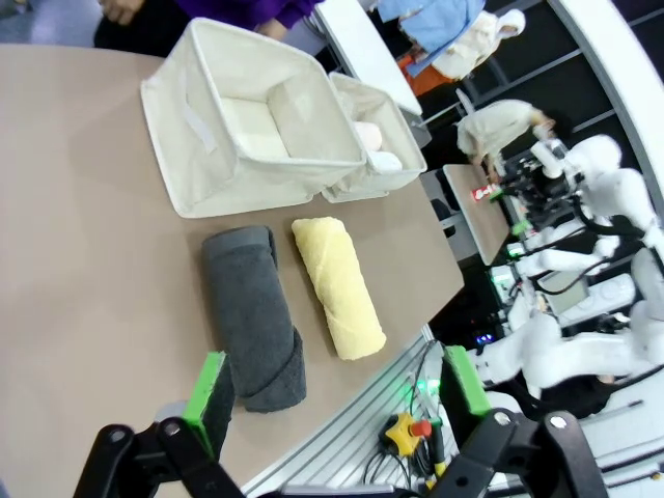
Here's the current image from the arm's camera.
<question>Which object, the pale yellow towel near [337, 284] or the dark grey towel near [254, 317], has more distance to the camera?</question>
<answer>Probably the pale yellow towel.</answer>
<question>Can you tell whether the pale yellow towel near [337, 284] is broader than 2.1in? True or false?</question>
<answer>true</answer>
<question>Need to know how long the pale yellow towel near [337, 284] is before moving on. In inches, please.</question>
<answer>It comes to about 8.5in.</answer>
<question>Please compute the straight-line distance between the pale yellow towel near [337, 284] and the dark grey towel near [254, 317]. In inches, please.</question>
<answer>7.0in</answer>
